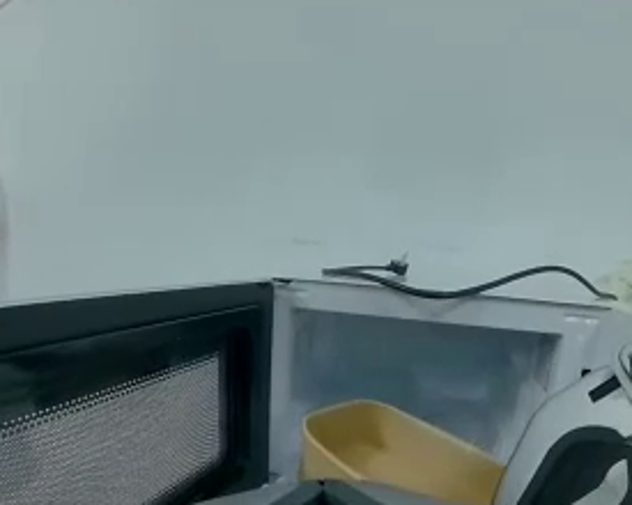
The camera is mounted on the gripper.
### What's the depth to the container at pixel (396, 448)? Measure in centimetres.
The camera is 26.1 centimetres from the container at pixel (396, 448).

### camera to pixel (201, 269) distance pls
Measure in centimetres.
78.8 centimetres or so.

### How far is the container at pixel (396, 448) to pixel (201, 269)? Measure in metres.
0.639 metres or so.

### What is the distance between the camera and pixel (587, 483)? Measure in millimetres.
About 114 millimetres from the camera.

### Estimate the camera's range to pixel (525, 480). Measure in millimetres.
Looks like 131 millimetres.

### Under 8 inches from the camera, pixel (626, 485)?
yes

